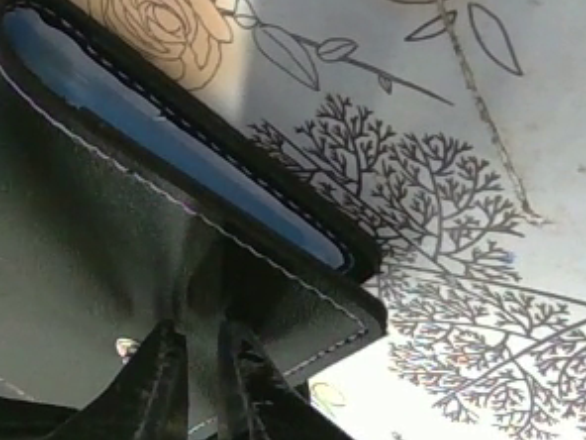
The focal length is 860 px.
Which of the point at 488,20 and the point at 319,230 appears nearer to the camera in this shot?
the point at 488,20

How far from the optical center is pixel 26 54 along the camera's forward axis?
12.5cm

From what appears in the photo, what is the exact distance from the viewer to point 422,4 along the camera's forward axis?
0.105 meters

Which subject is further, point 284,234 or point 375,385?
point 375,385

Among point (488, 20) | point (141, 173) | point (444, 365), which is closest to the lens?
point (488, 20)

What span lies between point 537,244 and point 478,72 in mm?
30

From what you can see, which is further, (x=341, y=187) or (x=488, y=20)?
(x=341, y=187)

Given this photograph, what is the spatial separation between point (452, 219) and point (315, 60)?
3.1 cm

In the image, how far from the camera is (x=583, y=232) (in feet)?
0.394

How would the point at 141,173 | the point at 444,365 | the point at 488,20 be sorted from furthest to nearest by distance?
the point at 444,365
the point at 141,173
the point at 488,20

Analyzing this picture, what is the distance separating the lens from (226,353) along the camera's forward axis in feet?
0.436

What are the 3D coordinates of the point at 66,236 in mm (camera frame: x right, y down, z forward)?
(-39, 3, 145)

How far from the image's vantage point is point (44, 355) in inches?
7.18

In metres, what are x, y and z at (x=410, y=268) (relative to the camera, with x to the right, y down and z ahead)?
(0.019, 0.008, 0.140)

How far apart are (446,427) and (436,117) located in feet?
0.248

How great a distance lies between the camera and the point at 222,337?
0.139 meters

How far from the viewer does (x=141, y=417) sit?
3.84 inches

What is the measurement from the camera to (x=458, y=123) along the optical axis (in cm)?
11.5

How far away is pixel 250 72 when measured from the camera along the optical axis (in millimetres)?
124

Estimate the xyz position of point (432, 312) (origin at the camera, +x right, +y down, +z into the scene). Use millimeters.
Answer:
(23, 15, 145)

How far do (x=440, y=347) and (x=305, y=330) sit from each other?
0.026m

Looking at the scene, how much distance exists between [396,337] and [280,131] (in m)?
0.047

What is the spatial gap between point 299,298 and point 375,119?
3.1cm
